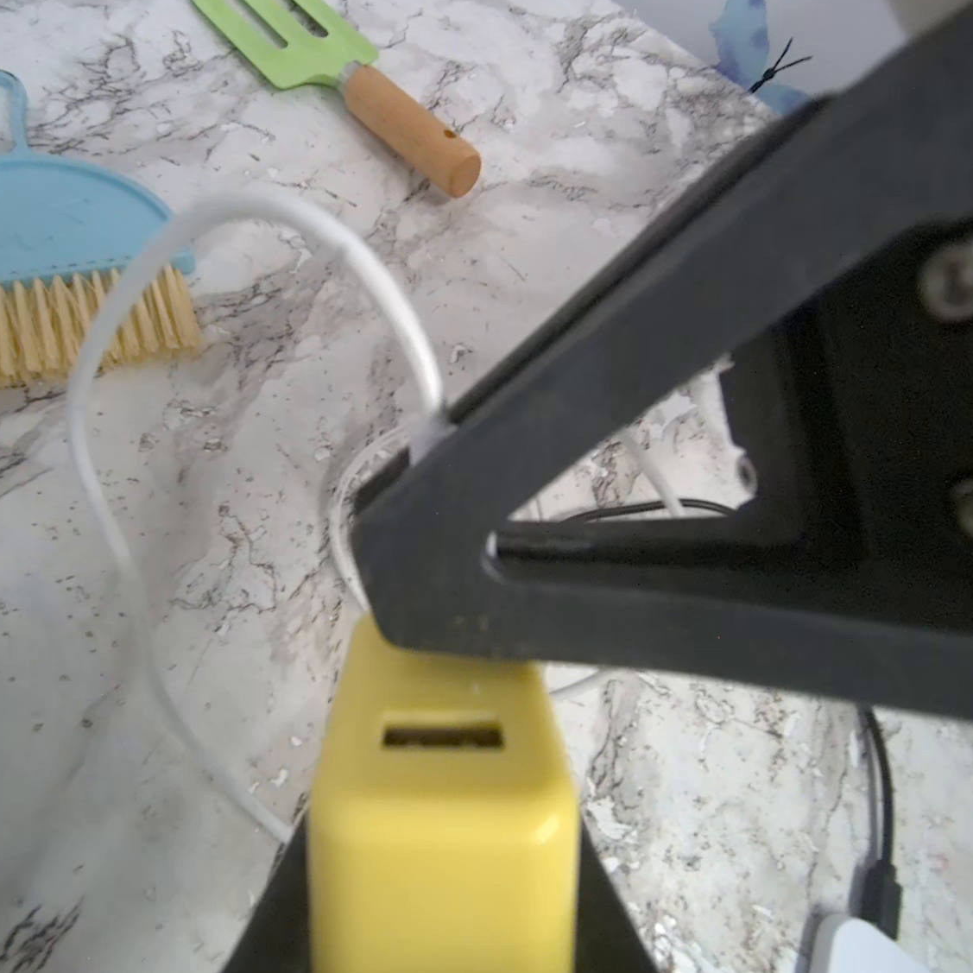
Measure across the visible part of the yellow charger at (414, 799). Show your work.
True size: about 2.6 cm
Endpoints: (312, 799), (576, 799)
Apparent size = 576 - 312 = 264 px
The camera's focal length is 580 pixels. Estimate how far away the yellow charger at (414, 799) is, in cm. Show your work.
Distance = focal length * true size / apparent size = 580 * 2.6 / 264 = 5.7 cm
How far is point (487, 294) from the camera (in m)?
0.277
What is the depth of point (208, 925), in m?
0.154
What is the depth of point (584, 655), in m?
0.064
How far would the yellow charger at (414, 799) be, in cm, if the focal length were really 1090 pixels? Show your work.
Distance = focal length * true size / apparent size = 1090 * 2.6 / 264 = 10.7 cm
